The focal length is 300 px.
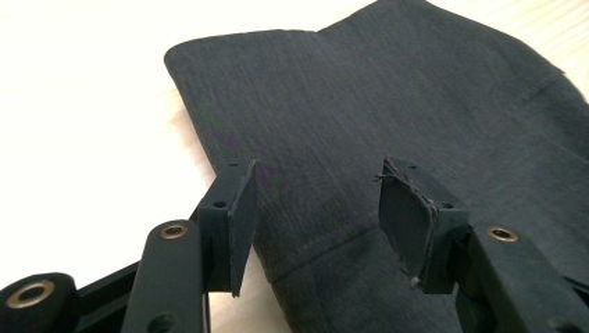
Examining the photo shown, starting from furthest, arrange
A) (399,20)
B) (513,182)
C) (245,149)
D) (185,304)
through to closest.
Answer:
(399,20)
(513,182)
(245,149)
(185,304)

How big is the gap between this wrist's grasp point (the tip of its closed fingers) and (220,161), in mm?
42

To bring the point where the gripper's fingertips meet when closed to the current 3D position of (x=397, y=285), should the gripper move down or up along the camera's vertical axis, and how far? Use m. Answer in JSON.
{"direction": "down", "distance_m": 0.033}

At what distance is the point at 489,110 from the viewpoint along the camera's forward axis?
0.560 ft

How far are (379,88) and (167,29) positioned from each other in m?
0.154

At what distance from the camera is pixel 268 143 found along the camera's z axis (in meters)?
0.138

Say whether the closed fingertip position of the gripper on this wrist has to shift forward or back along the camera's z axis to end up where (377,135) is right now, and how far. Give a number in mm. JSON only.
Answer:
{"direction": "forward", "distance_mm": 44}

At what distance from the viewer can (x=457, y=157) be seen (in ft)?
0.516

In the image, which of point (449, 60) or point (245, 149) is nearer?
point (245, 149)

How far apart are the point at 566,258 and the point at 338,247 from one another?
10.2cm

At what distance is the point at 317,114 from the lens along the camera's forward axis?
15.4 cm

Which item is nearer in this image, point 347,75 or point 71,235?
point 71,235

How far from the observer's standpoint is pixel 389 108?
16.6cm

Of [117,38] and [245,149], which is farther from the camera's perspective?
[117,38]

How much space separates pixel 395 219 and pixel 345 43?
135mm

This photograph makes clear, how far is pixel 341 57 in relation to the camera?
0.589 feet

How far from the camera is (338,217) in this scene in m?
0.112

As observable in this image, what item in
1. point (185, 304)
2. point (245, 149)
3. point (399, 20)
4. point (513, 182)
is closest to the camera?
point (185, 304)

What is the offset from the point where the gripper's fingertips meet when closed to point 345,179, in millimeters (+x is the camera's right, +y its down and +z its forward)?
(11, -1, 14)

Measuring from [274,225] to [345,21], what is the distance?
0.502 ft

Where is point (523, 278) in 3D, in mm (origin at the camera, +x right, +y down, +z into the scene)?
(41, 20, 53)

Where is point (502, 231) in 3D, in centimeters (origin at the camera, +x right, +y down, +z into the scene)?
(4.6, 1.4, 6.6)

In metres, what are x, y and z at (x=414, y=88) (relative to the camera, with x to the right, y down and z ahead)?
(0.071, -0.045, 0.175)

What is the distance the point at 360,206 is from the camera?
4.66 inches

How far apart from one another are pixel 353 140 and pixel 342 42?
76 millimetres

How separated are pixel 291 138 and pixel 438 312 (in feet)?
0.298

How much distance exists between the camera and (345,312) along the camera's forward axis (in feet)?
0.309
